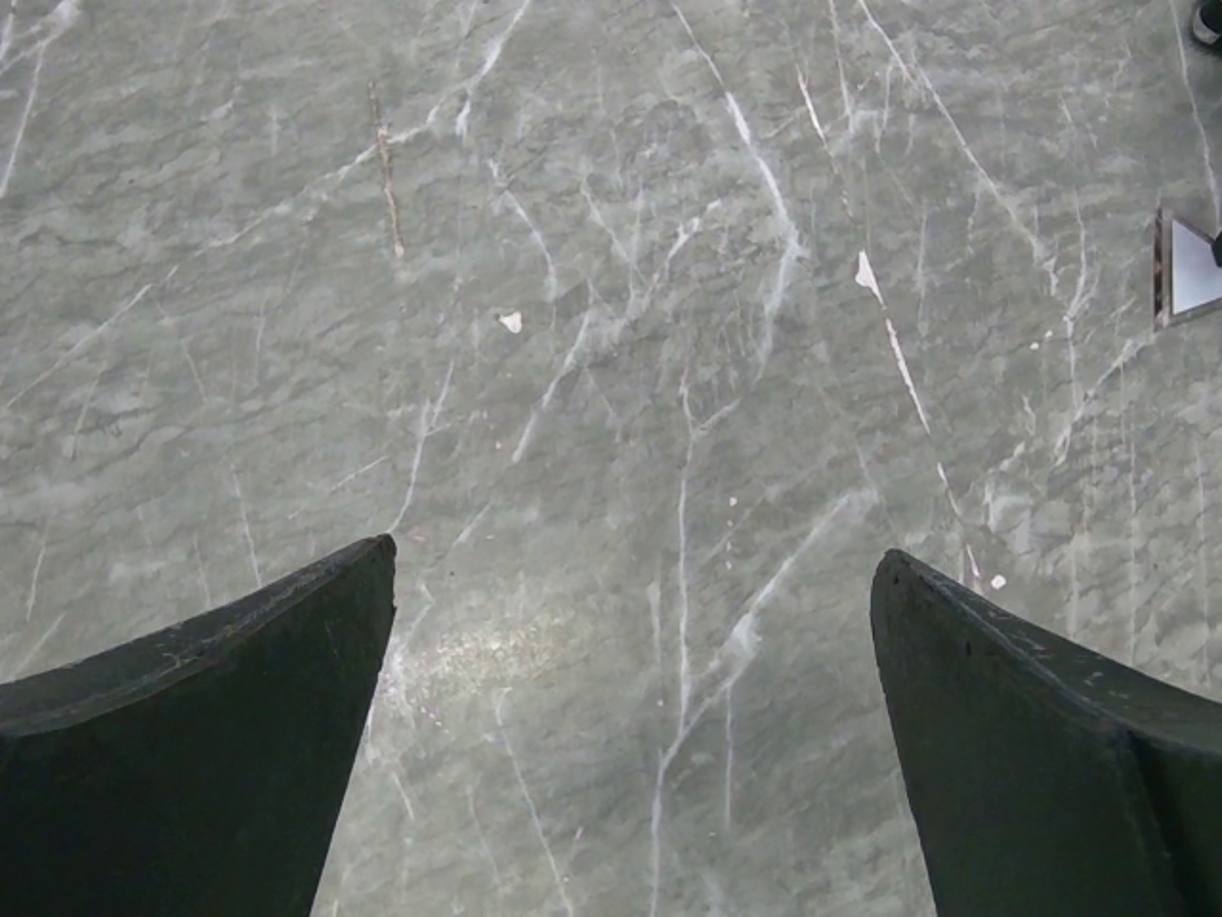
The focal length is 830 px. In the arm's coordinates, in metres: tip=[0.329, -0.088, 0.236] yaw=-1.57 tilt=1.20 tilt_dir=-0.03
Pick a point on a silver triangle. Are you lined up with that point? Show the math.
Silver triangle: pixel (1198, 287)
Where the gripper would land if lowered straight down: (618, 657)
Offset right in the picture ≈ 0.292 m
Offset up in the picture ≈ 0.187 m
Picture right, in the arm's axes = (cos(yaw), sin(yaw)) = (cos(-1.57), sin(-1.57)) = (0.001, -1.000)
Picture up, in the arm's axes = (-sin(yaw), cos(yaw)) = (1.000, 0.001)
Move = offset right × picture right + offset up × picture up = 0.292 × (0.001, -1.000) + 0.187 × (1.000, 0.001) = (0.187, -0.292) m
Target = tip + move = (0.329, -0.088) + (0.187, -0.292) = (0.516, -0.380) m
Distance to move = √(0.187² + (-0.292)²) = 0.347 m
Lined up (within 0.02 m)? 0.347 ≥ 0.02, so no
